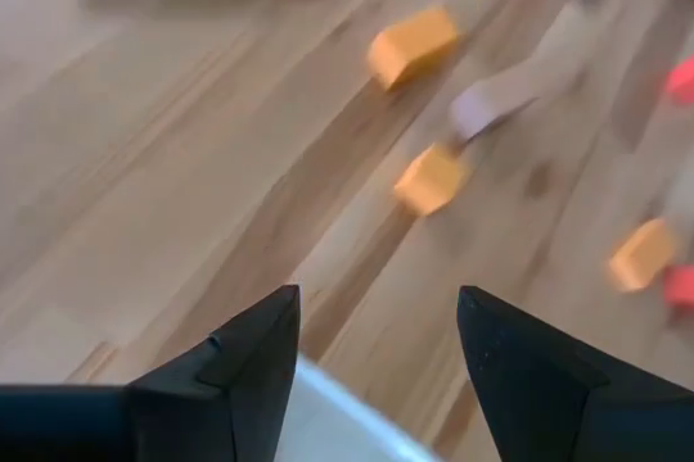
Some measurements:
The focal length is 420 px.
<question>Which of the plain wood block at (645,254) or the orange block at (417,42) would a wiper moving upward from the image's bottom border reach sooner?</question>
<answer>the plain wood block</answer>
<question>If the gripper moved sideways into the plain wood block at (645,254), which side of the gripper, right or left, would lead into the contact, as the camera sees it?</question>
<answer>right</answer>
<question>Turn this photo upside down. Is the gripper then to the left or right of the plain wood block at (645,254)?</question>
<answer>right</answer>
